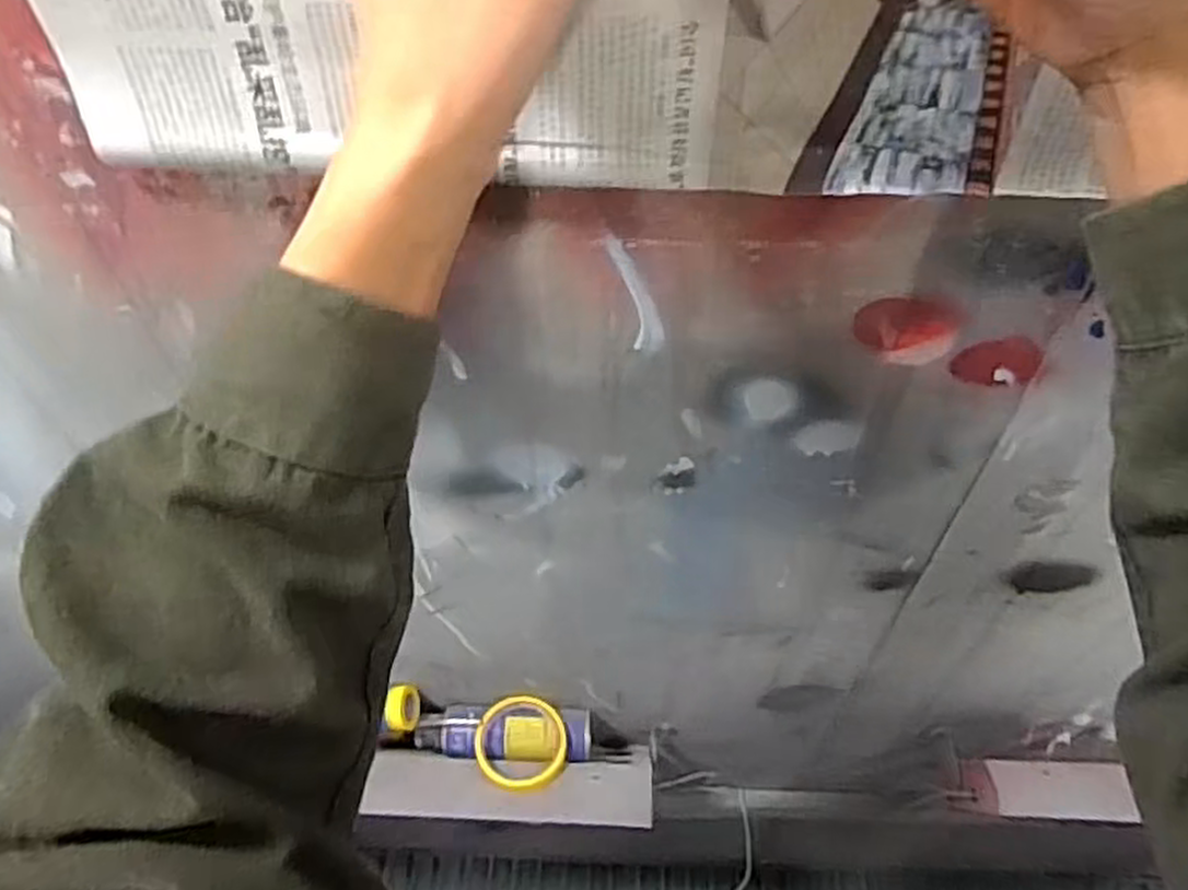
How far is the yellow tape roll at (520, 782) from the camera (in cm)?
85.1
